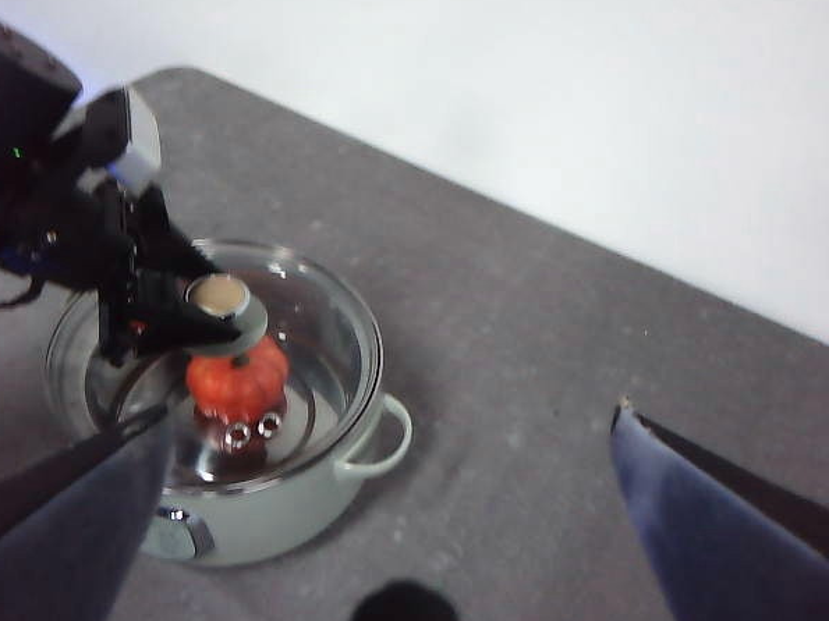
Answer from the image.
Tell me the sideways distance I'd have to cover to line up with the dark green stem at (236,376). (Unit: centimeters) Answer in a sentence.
The lateral move that lines the hand up with the dark green stem at (236,376) is 12.7 centimeters to the left.
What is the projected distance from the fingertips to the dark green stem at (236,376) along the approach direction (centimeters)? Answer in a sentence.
Along the gripper's pointing direction, the dark green stem at (236,376) lies ahead of the fingertips by 33.5 centimeters.
